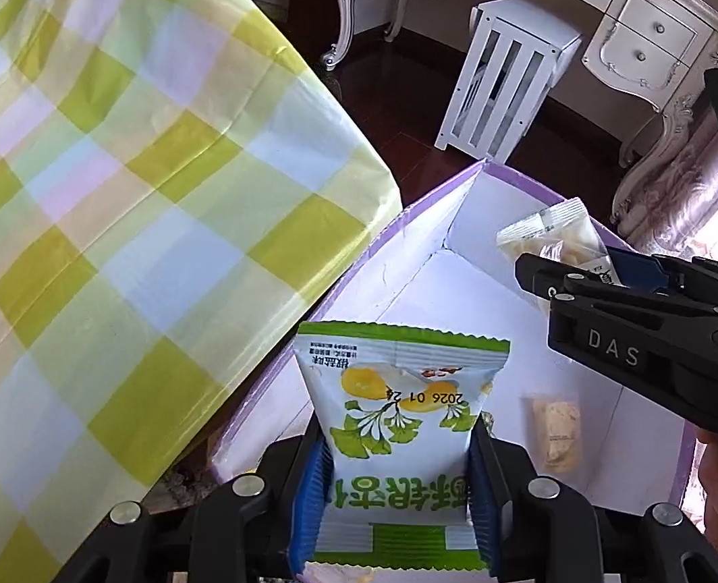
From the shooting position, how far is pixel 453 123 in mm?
1137

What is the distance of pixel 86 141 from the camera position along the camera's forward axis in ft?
0.748

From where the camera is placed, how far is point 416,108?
136.2cm

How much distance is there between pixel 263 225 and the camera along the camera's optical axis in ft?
0.698

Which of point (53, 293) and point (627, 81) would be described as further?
point (627, 81)

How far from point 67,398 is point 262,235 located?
0.415ft

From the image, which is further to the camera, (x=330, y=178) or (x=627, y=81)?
(x=627, y=81)

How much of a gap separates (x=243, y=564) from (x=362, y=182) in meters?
0.212

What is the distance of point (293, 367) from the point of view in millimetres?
228

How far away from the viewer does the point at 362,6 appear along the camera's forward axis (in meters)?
1.349

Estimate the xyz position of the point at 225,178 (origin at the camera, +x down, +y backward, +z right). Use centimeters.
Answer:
(-6.5, -22.7, -7.8)

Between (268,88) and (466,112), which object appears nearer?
(268,88)

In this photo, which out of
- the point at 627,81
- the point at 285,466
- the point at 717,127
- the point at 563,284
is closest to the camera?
the point at 285,466

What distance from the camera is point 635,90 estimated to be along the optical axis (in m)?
0.882

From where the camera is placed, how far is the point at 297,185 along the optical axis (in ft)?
0.756

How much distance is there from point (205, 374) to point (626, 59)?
123.5 cm

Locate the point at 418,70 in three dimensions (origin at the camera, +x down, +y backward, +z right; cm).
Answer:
(-91.2, -153.2, 22.5)

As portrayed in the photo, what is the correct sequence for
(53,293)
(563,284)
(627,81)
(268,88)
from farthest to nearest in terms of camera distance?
1. (627,81)
2. (268,88)
3. (53,293)
4. (563,284)

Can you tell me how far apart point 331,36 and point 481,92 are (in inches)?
28.50

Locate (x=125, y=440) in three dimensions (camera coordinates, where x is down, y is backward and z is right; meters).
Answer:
(0.060, -0.146, -0.099)

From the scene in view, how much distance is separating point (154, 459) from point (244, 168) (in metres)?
0.165

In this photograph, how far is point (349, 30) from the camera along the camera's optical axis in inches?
50.54

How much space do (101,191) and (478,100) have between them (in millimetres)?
1066
